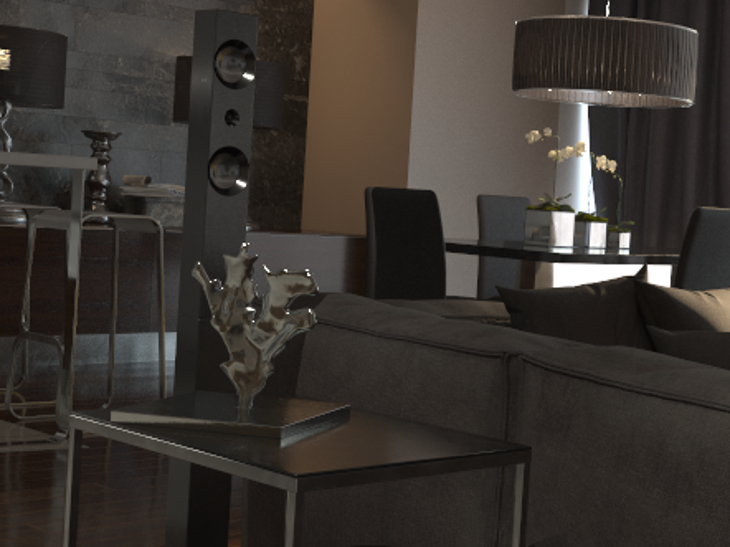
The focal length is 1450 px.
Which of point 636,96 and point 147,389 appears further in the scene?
point 147,389

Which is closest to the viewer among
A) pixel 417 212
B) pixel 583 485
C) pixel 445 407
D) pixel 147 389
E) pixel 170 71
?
pixel 583 485

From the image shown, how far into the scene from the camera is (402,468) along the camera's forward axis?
2.11m

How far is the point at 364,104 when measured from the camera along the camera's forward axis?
28.5 ft

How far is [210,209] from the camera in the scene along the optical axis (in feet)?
9.26

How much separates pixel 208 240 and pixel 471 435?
73cm

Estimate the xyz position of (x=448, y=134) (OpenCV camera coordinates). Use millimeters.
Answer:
(490, -816, 8564)

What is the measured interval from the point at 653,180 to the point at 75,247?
4569mm

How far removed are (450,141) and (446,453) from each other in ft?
21.3

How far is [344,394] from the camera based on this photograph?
9.94 feet

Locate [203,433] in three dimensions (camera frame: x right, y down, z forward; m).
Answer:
(-0.24, 0.24, 2.28)

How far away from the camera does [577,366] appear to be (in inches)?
95.8

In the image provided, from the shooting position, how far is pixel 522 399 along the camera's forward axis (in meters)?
2.53

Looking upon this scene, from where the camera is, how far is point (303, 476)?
78.6 inches

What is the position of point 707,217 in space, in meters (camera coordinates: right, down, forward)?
(1.25, -0.21, 5.23)

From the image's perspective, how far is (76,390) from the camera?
663cm

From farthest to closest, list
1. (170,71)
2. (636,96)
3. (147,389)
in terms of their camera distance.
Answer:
(170,71) → (147,389) → (636,96)

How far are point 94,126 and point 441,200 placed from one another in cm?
196

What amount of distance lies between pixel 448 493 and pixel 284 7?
6584 millimetres

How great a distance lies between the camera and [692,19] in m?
8.72

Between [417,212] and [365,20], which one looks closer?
[417,212]

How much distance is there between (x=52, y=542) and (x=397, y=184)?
15.7 ft

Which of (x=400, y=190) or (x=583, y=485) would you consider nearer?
(x=583, y=485)
